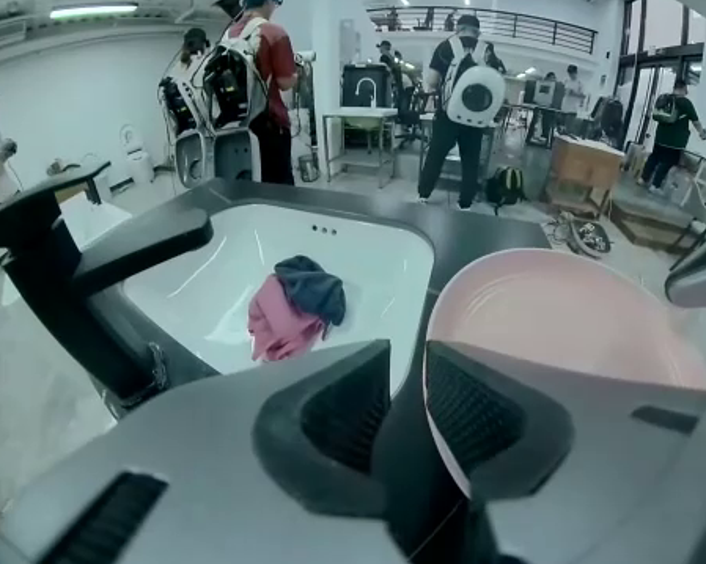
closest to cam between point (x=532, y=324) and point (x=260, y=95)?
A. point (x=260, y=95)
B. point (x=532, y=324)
B.

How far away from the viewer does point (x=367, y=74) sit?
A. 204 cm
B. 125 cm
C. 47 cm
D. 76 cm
A.

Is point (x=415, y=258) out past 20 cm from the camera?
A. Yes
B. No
A.

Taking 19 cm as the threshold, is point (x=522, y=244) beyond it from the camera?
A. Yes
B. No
A.

